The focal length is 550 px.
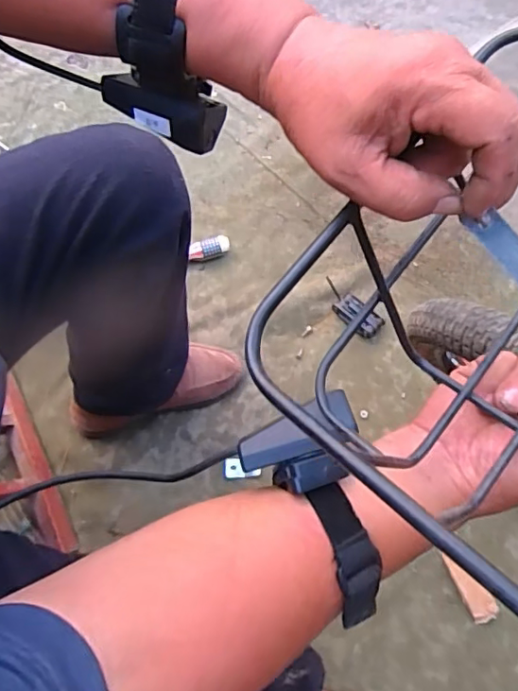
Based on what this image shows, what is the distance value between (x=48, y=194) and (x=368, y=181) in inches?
13.20

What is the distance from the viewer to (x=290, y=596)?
29.7cm

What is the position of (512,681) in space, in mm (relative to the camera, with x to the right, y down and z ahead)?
(316, 406, 732)

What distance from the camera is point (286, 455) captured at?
1.049 ft

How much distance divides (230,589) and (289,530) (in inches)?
1.60

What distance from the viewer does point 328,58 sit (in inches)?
9.13

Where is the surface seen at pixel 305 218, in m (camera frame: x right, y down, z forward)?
(0.091, -0.247, 1.025)

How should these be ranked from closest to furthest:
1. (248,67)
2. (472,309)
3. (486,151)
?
(486,151)
(248,67)
(472,309)

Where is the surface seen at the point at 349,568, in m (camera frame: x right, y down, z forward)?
(0.049, 0.115, 0.309)

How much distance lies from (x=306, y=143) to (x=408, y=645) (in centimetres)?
70.6

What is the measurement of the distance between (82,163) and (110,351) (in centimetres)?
25.6

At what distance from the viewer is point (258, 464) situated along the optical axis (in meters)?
0.32

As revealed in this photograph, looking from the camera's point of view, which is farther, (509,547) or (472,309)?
(509,547)

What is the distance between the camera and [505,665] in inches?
29.22

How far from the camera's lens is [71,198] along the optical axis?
0.48m

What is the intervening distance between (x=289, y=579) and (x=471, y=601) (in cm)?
57.8

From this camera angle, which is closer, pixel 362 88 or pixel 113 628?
pixel 362 88

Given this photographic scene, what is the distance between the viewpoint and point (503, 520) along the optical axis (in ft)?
2.71

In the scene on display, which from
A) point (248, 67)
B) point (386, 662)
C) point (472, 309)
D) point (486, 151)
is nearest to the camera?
point (486, 151)

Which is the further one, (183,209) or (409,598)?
(409,598)

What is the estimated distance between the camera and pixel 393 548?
323mm

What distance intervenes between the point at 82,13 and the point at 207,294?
2.313 ft

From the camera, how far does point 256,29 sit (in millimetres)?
244
